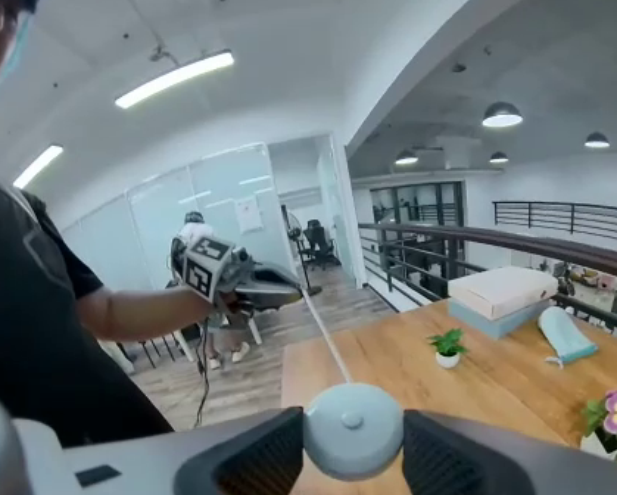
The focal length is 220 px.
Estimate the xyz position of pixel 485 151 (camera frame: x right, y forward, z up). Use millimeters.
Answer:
(4524, 4837, 2895)

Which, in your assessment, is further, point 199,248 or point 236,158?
point 236,158

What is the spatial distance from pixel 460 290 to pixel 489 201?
785.5 centimetres

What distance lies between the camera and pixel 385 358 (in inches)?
22.15

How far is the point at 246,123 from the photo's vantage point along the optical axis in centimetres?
307.0

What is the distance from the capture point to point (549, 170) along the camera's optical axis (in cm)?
382.5

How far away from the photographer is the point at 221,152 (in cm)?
310.2

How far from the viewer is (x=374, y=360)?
0.57m

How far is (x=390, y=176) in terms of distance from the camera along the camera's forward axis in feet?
17.78

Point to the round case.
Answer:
[354, 430]

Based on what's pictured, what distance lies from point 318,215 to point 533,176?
6.12 metres

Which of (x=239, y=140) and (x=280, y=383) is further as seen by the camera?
(x=239, y=140)

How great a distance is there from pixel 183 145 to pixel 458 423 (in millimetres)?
3833

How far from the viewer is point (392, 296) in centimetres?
252.1

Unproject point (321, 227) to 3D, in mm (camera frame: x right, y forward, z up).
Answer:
(287, 5118, 454)

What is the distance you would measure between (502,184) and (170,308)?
27.675 feet

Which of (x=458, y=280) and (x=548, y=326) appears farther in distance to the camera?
(x=458, y=280)

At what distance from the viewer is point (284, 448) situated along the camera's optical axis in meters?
0.07
